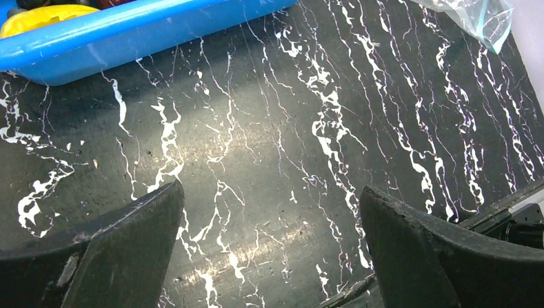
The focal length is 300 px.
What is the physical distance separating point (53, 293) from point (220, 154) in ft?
0.92

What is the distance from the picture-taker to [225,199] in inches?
13.21

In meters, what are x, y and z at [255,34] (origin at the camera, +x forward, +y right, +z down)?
(0.385, -0.021, -0.155)

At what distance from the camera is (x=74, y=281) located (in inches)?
2.77

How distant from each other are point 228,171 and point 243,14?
7.22 inches

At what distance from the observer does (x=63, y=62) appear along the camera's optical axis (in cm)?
24.1

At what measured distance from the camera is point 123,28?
0.21 meters

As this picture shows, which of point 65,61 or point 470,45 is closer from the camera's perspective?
point 65,61

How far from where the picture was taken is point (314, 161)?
0.39 m

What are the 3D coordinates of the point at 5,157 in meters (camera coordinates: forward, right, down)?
(0.269, -0.242, 0.003)

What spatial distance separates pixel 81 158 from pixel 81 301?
0.26m

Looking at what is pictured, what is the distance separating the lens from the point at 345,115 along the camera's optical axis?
41.5 cm

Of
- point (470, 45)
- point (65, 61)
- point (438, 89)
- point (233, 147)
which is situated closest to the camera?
point (65, 61)

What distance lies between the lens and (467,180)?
0.48 m

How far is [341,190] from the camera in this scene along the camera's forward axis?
1.288 ft

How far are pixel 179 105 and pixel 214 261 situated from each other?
17.6 cm

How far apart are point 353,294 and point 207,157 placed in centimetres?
25.0

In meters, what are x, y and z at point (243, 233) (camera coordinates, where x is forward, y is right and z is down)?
(0.336, -0.032, 0.090)

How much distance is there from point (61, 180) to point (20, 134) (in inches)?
2.18

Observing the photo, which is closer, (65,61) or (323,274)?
(65,61)

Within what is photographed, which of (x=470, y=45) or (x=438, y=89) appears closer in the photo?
(x=438, y=89)

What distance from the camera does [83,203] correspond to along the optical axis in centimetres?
28.5

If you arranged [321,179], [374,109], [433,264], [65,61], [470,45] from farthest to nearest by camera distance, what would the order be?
[470,45] > [374,109] > [321,179] > [65,61] > [433,264]
